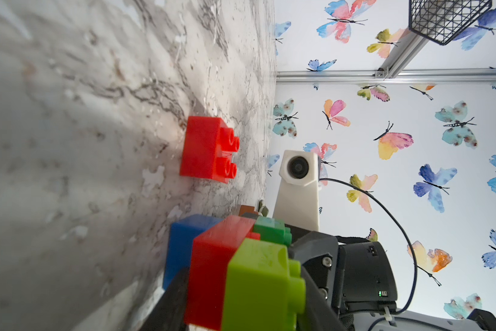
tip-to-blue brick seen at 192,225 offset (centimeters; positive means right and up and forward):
[-2.2, 1.3, 1.6]
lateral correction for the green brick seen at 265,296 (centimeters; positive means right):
0.8
